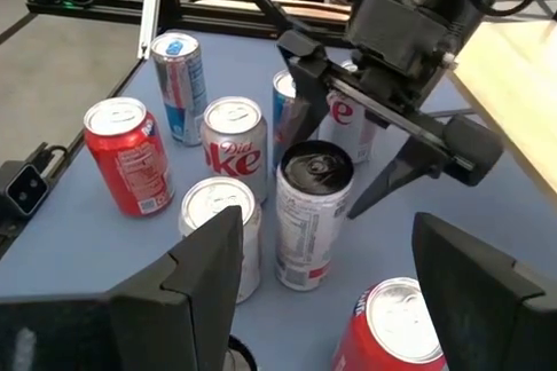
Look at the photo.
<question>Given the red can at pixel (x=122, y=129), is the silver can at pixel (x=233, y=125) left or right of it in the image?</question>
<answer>right</answer>
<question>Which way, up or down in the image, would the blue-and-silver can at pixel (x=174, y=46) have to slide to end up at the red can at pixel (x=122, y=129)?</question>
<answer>down</answer>
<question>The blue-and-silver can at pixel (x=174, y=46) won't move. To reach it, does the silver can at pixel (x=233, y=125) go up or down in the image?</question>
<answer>up</answer>
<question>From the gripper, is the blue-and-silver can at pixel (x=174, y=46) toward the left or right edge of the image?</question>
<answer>left</answer>
